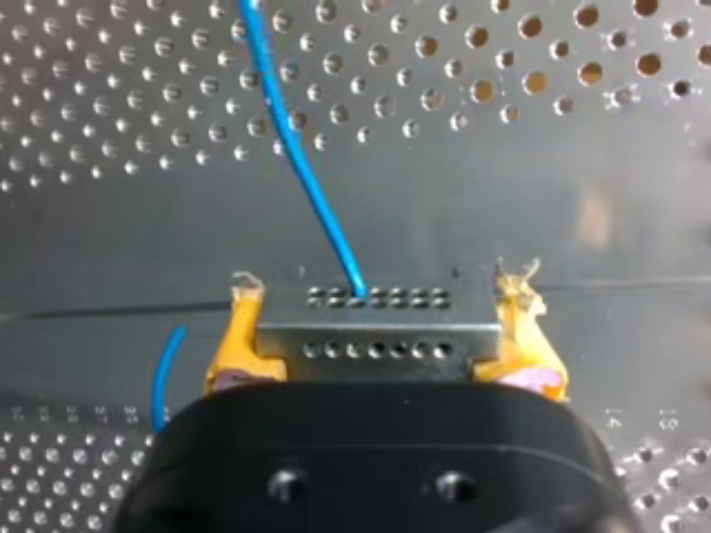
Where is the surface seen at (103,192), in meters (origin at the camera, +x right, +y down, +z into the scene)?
(-0.125, -0.037, 0.339)

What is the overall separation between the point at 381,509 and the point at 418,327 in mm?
50

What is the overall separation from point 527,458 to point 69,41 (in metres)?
0.325

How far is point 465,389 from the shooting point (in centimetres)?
8.9

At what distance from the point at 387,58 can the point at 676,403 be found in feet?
0.598

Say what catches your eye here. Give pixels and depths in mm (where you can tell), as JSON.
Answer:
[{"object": "small metal connector", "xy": [374, 347], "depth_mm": 122}, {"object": "table", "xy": [596, 223], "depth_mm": 261}, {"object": "cable", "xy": [296, 145]}]

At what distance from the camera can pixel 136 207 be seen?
33.5 cm

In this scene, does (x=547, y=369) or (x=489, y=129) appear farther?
(x=489, y=129)

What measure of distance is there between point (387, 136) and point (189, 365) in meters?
0.153

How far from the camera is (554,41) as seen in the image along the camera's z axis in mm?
256

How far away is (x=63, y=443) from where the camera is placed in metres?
0.379

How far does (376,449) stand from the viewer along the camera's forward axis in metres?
0.080

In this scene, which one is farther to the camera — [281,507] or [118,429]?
[118,429]

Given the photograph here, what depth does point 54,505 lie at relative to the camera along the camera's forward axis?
390 mm

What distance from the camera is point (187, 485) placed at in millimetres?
76

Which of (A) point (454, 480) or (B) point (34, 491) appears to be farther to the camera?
(B) point (34, 491)

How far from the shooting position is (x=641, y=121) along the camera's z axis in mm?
250

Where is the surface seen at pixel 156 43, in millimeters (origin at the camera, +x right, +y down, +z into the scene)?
(-91, -102, 314)
